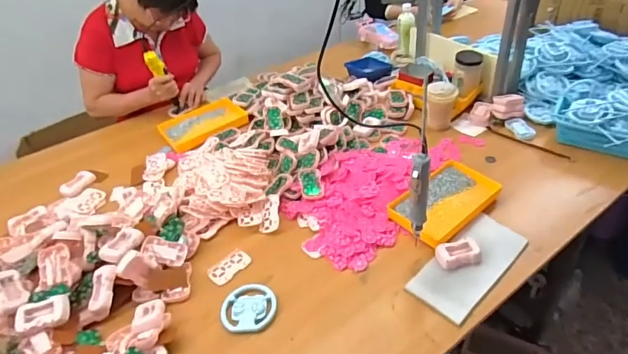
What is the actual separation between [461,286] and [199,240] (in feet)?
1.87

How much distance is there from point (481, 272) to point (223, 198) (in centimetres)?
58.9

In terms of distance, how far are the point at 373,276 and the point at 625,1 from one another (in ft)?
4.51

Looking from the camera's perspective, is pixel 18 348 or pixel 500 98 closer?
pixel 18 348

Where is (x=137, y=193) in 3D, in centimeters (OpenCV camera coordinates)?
(-44.5, 3.9, 112.2)

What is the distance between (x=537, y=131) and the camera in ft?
3.86

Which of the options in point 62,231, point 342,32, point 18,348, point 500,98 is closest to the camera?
point 18,348

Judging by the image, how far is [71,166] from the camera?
1.42 metres

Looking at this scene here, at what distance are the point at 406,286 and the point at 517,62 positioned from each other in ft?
2.55

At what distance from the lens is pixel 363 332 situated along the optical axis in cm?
80.4

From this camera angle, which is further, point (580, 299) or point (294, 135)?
point (580, 299)

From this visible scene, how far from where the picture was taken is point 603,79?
48.98 inches

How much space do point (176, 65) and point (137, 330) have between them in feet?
3.24

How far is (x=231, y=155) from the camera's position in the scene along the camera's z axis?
3.812 ft

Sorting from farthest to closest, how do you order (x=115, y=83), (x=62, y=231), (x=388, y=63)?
(x=388, y=63)
(x=115, y=83)
(x=62, y=231)

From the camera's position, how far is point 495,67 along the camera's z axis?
1224 millimetres

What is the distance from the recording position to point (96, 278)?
2.894 ft

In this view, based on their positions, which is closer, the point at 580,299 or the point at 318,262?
the point at 318,262

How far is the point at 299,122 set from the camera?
1256mm

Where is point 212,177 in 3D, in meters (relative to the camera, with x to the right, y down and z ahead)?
(-0.249, -0.002, 1.090)

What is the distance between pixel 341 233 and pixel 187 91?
828 millimetres

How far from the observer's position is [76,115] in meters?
2.27

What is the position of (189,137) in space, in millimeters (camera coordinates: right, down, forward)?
(-369, -121, 1304)
